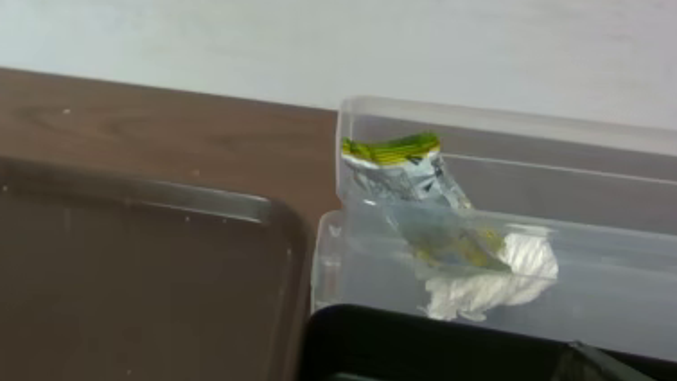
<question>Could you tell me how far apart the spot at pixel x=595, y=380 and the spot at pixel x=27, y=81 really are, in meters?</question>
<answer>~0.65 m</answer>
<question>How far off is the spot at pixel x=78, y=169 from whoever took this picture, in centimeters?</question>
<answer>~43 cm</answer>
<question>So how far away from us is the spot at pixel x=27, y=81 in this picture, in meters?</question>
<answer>~0.59 m</answer>
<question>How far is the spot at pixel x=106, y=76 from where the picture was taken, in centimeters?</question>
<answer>~62 cm</answer>
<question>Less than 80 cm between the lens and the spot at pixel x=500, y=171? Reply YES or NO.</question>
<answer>YES</answer>
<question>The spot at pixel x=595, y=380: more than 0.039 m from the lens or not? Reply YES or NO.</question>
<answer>YES</answer>
